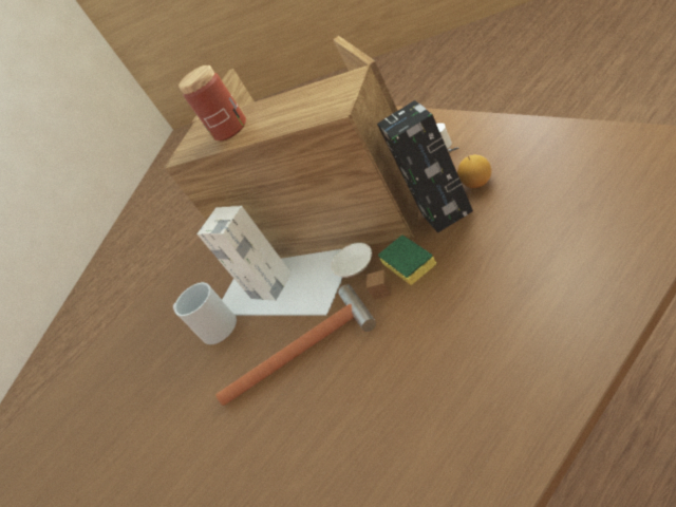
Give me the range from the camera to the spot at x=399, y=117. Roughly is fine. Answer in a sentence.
In this image, the depth of the spot at x=399, y=117 is roughly 102 cm.
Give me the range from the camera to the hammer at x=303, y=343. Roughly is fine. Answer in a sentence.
In this image, the depth of the hammer at x=303, y=343 is roughly 104 cm.
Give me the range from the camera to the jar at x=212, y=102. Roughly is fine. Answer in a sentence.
In this image, the depth of the jar at x=212, y=102 is roughly 106 cm.
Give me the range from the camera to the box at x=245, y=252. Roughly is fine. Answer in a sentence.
In this image, the depth of the box at x=245, y=252 is roughly 112 cm.
